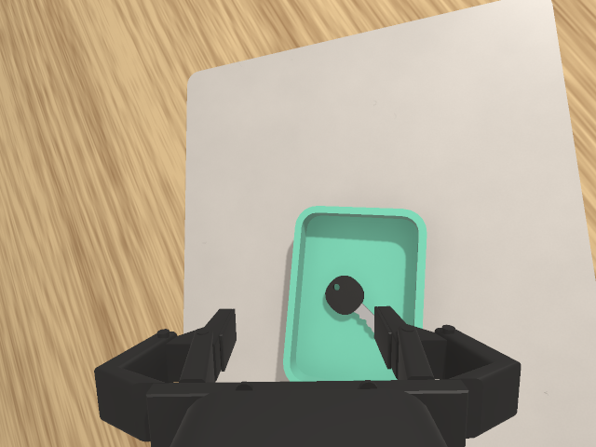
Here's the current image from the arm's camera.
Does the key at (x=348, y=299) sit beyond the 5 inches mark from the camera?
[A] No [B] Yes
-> [B] Yes
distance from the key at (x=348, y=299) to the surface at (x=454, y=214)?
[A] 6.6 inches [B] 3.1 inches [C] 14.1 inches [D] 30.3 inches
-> [B] 3.1 inches
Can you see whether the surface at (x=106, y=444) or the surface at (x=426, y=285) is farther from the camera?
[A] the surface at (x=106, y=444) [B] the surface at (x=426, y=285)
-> [A] the surface at (x=106, y=444)
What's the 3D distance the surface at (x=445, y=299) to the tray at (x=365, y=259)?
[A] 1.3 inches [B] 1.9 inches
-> [B] 1.9 inches
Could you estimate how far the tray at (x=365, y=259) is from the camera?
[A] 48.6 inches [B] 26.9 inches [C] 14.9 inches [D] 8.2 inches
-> [D] 8.2 inches
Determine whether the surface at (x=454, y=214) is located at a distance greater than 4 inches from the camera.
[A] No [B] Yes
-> [B] Yes
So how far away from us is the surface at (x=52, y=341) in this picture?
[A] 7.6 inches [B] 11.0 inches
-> [B] 11.0 inches
